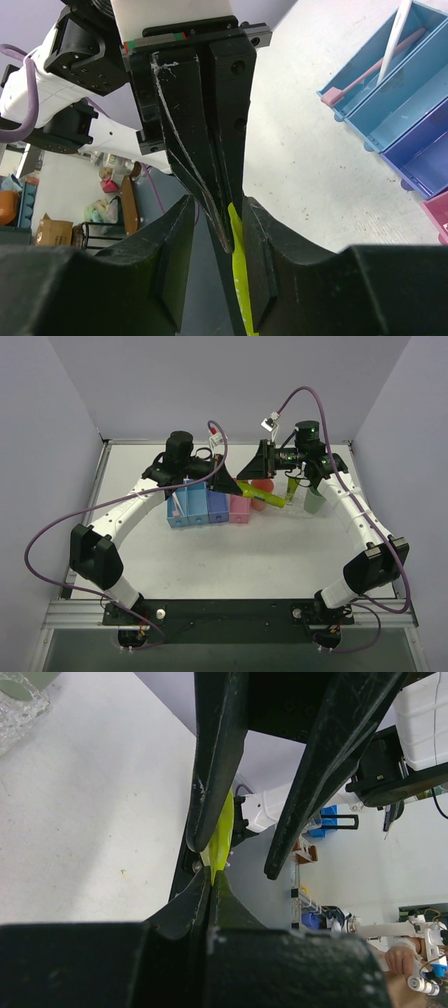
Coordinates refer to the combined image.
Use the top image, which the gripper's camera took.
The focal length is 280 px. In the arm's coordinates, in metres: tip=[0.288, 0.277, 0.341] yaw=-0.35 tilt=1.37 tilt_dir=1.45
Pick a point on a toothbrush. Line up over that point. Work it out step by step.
Toothbrush: pixel (400, 28)
Where the gripper would land: (238, 207)
Gap right in the image: about 0.072 m
Gap up in the image: about 0.280 m
Image right, in the arm's axes = (cos(yaw), sin(yaw)) = (cos(-0.35), sin(-0.35)) = (0.939, -0.343)
Image up, in the arm's axes = (-sin(yaw), cos(yaw)) = (0.343, 0.939)
Move = gap right * image right + gap up * image up = 0.072 * (0.939, -0.343) + 0.280 * (0.343, 0.939) = (0.164, 0.238) m
Target = tip + move = (0.288, 0.277) + (0.164, 0.238) = (0.452, 0.515) m
Length of the move = sqrt(0.164^2 + 0.238^2) = 0.289 m
Already lined up (within 0.02 m)? 0.289 >= 0.02, so no
